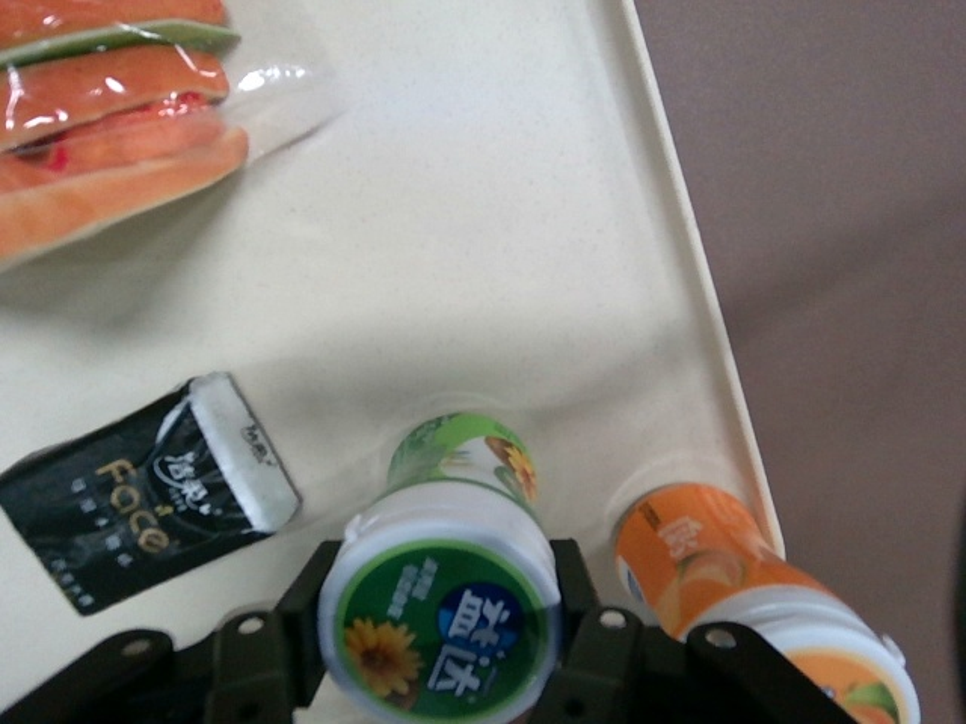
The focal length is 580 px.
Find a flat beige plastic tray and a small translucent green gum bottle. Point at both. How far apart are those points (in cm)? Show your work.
Flat beige plastic tray: pixel (498, 242), depth ≈ 18.7 cm
Small translucent green gum bottle: pixel (446, 566), depth ≈ 12.2 cm
Difference across the image ≈ 8.3 cm
Depth difference = 18.7 - 12.2 = 6.5 cm
Distance = sqrt(difference across the image^2 + depth difference^2) = sqrt(8.3^2 + 6.5^2) = 10.5 cm
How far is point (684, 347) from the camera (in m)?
0.194
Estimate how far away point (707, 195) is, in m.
0.186
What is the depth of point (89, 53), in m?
0.129
